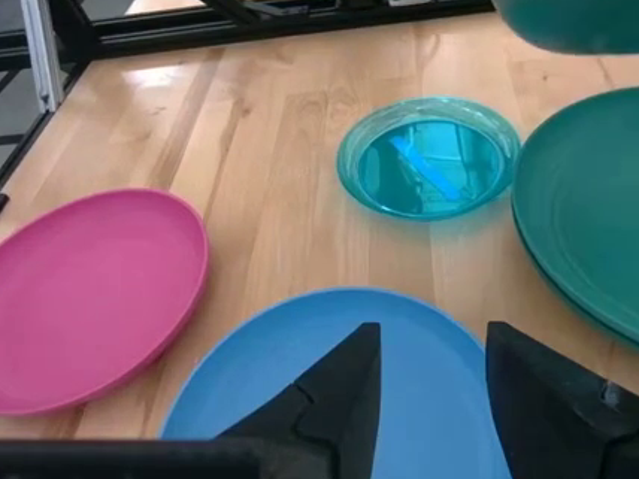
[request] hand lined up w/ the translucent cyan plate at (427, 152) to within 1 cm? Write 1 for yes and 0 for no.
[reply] 0
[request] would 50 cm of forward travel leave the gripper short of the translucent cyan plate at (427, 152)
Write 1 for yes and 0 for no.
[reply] 0
